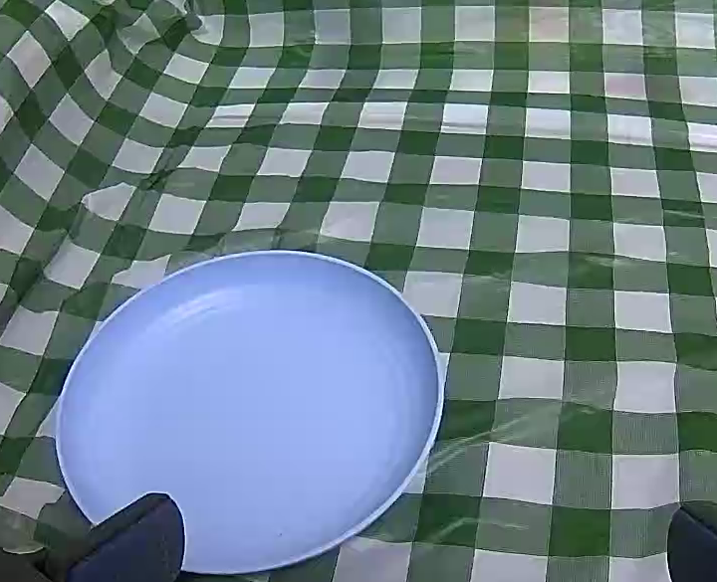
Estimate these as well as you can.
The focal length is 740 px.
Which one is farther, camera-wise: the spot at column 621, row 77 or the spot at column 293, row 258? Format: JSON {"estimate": "spot at column 621, row 77"}
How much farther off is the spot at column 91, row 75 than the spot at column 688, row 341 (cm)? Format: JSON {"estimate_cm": 19.9}
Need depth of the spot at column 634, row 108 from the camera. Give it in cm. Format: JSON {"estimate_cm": 53.9}
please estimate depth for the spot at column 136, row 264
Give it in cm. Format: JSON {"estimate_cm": 50.0}
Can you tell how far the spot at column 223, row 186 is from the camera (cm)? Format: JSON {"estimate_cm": 53.3}
